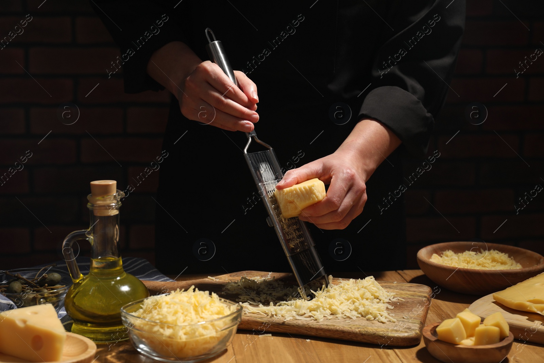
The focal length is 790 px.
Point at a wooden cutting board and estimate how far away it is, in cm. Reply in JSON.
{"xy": [328, 327], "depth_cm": 91.7}
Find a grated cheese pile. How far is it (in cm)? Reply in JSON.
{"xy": [314, 308], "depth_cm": 96.2}
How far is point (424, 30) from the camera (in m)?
1.17
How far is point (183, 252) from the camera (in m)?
1.26
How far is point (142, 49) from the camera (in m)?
1.14
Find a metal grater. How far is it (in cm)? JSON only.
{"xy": [266, 188], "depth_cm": 99.4}
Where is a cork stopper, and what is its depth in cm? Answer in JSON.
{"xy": [100, 195], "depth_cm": 86.9}
